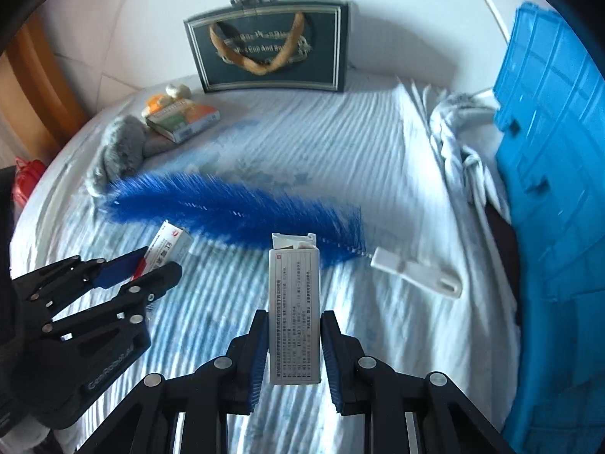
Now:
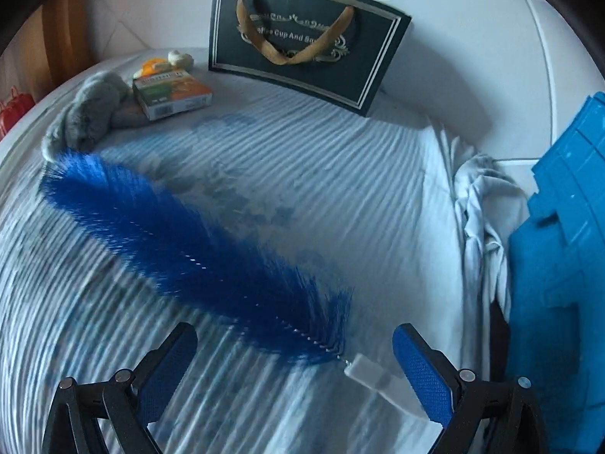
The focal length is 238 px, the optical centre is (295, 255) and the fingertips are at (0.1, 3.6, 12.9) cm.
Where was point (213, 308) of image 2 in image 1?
[269, 244]
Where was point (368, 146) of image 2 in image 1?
[351, 115]
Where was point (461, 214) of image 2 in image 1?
[437, 144]
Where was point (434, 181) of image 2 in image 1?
[411, 126]
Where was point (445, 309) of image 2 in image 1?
[439, 213]
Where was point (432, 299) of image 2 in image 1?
[428, 209]
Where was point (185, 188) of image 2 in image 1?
[226, 179]
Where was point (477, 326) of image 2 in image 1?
[475, 222]
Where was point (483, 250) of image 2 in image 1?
[463, 166]
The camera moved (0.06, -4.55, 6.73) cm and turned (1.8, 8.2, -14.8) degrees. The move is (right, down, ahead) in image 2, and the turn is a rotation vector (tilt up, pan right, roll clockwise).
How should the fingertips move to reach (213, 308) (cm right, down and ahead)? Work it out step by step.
Match in image 1: (269, 244)
Lens distortion: small
Corrected for the turn = (269, 244) rotated by (-1.8, -8.2, 14.8) degrees = (237, 240)
Shift in y = 240 - 308 = -68 px
Pixels from centre = 240 - 255 = -15 px
Depth = (focal length * move down - pixels from centre * move ahead) / shift = (238 * (-4.55) - (-15) * 6.73) / (-68) = (-1082.9 - (-100.95)) / (-68) = -981.95 / (-68) = 14.4 cm
Right of the camera: about -5.3 cm
Down from the camera: about 3.4 cm
From the fingertips = (right, down, depth) - fingertips = (-5.3, 3.4, 14.4) - (0.1, 3.6, 12.9) = (-5.4, -0.2, 1.5) cm
Between the fingers? no
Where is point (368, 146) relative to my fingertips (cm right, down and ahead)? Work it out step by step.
Match in image 1: (351, 115)
Lens distortion: too large to triangulate
Depth by eye: about 25.7 cm
Right of the camera: about 8.8 cm
Down from the camera: about -13.2 cm
From the fingertips = (right, down, depth) - fingertips = (8.8, -13.2, 25.7) - (0.1, 3.6, 12.9) = (8.7, -16.8, 12.8) cm
Between the fingers? no
